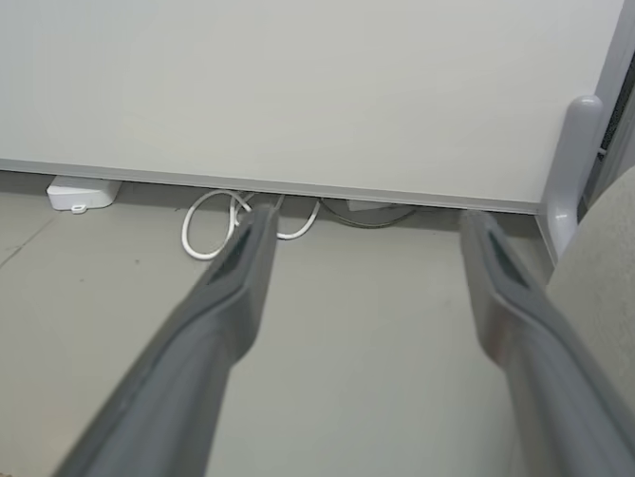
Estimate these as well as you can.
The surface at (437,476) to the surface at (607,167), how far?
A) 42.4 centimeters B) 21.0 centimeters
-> A) 42.4 centimeters
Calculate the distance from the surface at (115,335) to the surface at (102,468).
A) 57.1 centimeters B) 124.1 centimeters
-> A) 57.1 centimeters
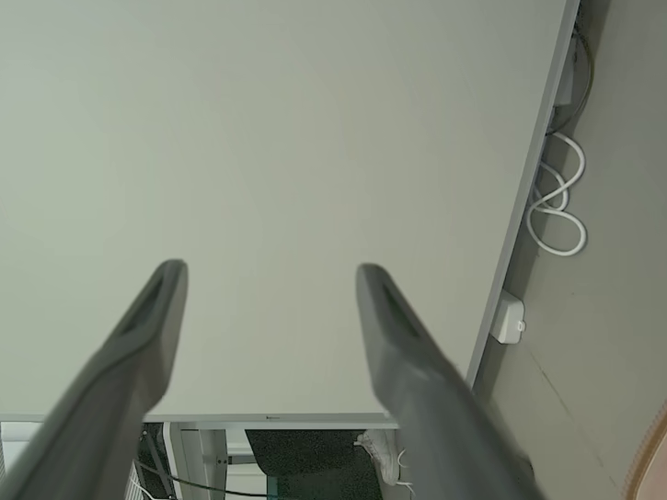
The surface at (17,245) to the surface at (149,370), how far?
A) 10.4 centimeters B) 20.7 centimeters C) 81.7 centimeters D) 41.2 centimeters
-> C) 81.7 centimeters
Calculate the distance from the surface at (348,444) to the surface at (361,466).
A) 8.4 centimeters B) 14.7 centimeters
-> B) 14.7 centimeters
